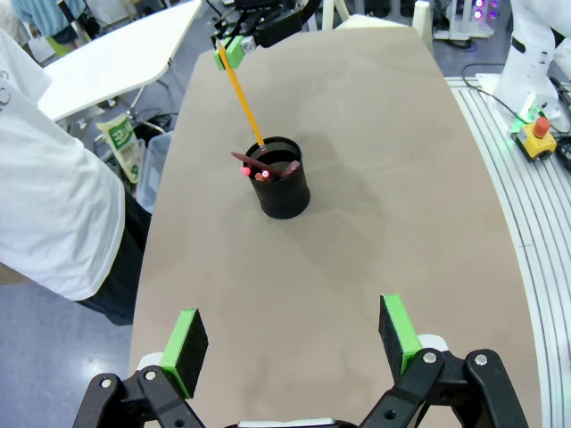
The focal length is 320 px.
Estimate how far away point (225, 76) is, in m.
0.732
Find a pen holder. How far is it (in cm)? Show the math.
Location: (282, 195)
Edge pixels: (264, 139), (296, 215)
Size in the image = sqrt((296 - 264)**2 + (215 - 139)**2) = 82 px
Physical size ~ 12.5 cm
Depth = focal length * physical size / size in the image = 320 * 12.5 / 82 = 48.8 cm
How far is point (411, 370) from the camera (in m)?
0.089
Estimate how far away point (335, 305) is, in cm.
42.8
